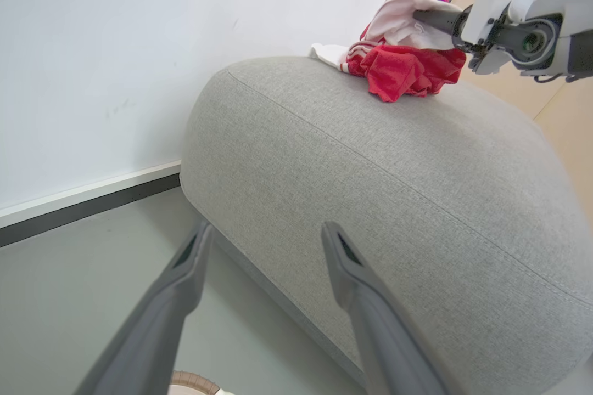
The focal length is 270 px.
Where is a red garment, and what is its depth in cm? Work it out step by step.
Pixel: (407, 70)
Opposite edges: (349, 71), (458, 76)
Span in pixels = √((458 - 349)² + (76 - 71)²) = 109 px
Actual span ≈ 14.7 cm
Depth = focal length · actual span / span in pixels = 270 · 14.7 / 109 = 36.4 cm
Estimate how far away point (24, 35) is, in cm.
30.7
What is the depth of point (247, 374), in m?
0.40
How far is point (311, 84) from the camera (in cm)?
35.5
